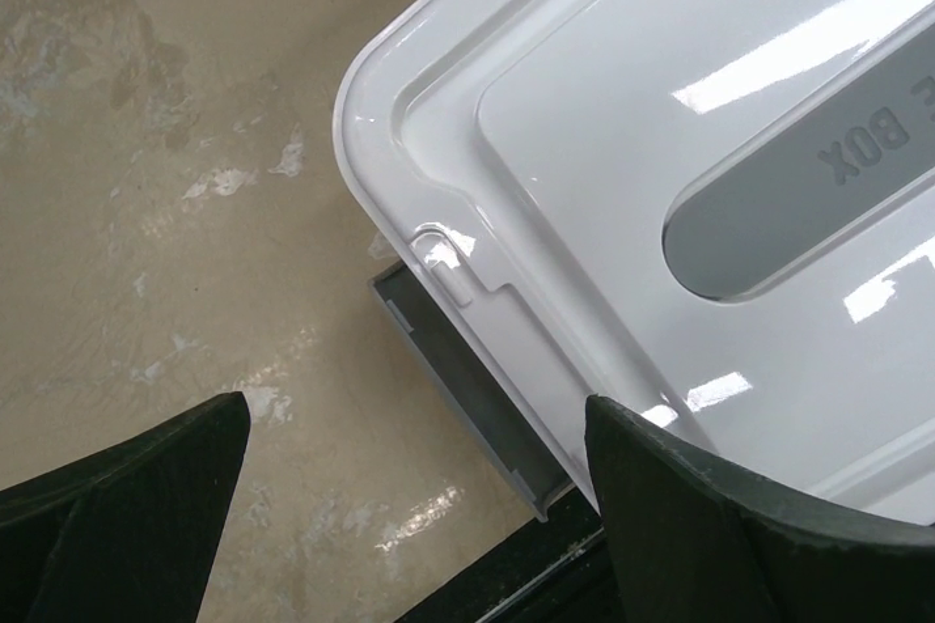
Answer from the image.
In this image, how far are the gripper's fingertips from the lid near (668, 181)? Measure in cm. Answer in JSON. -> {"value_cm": 10.3}
